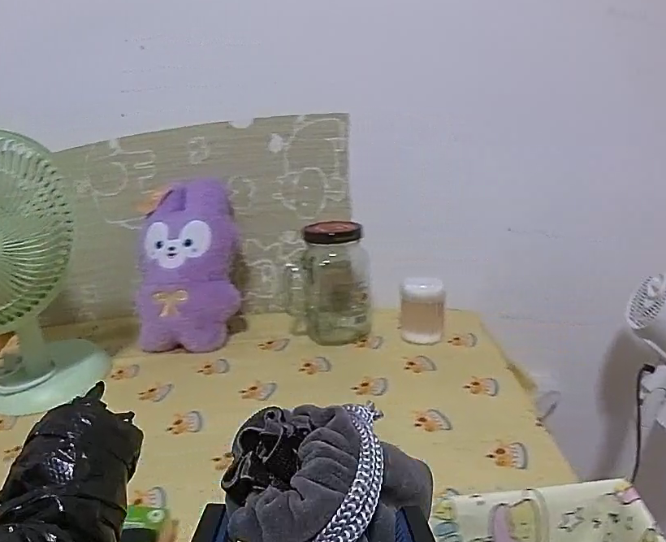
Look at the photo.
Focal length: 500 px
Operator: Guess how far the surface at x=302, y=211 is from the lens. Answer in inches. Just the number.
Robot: 27.0
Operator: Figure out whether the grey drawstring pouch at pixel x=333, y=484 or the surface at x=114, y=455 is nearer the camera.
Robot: grey drawstring pouch at pixel x=333, y=484
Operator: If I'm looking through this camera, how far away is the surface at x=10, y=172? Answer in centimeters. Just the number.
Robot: 40.8
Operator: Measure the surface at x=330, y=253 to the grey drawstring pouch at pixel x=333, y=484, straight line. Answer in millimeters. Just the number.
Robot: 492
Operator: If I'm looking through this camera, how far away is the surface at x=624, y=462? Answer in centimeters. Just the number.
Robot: 69.0
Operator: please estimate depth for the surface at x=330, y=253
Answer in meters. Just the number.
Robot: 0.582
